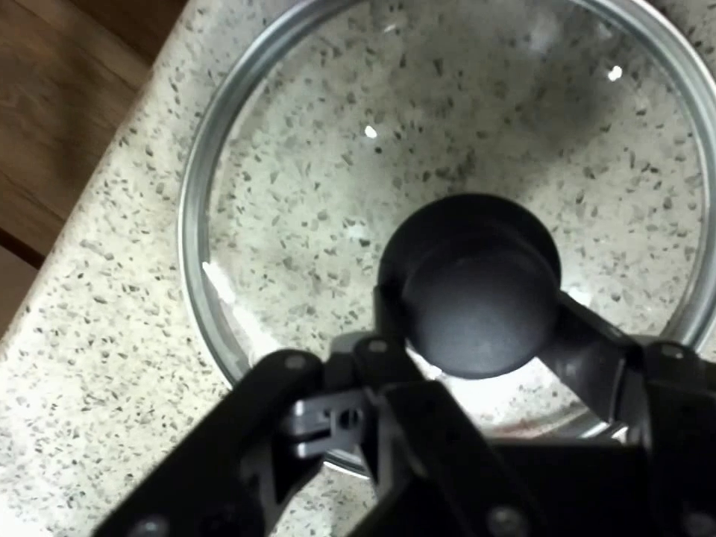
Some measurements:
From this vantage point, how far off is the table at pixel 112,314? In centimeters, please.
=> 23.3
From the camera's point of view, is pixel 436,101 or pixel 61,141 farther away?
=> pixel 61,141
Depth order question: does pixel 681,267 come after pixel 213,451 going away from the camera?
=> yes
Pixel 385,143 nearer to the lens than pixel 22,435?
=> yes
How much distance separates the camera from pixel 24,493? In centimeters, please.
=> 27.2
